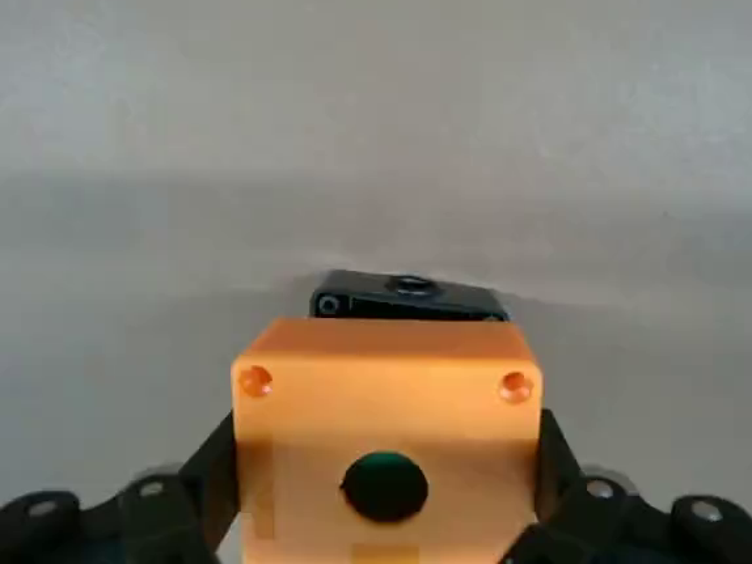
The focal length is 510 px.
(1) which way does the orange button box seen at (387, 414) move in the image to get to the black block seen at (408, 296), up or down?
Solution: Up.
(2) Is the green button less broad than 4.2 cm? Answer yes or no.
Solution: Yes.
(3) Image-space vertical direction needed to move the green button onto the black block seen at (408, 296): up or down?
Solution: Up.
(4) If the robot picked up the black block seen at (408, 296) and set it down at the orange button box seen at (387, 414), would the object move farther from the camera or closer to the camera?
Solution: Closer.
